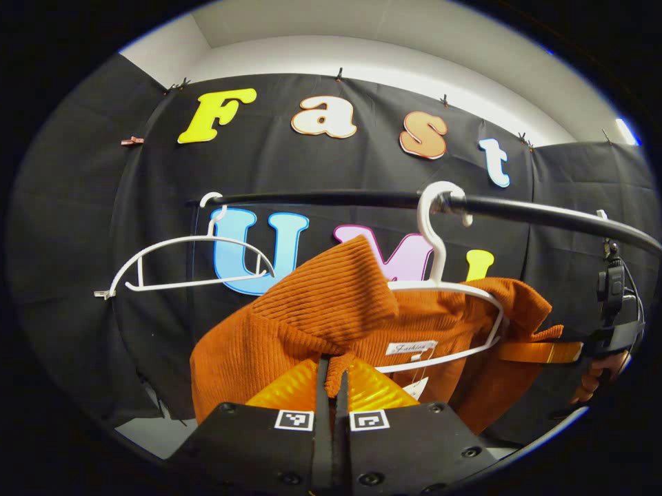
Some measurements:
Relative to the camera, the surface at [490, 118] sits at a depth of 0.759 m.
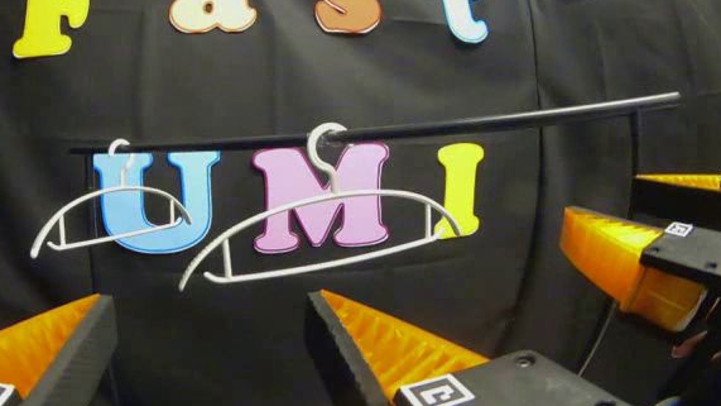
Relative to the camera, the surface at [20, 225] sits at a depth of 0.765 m.
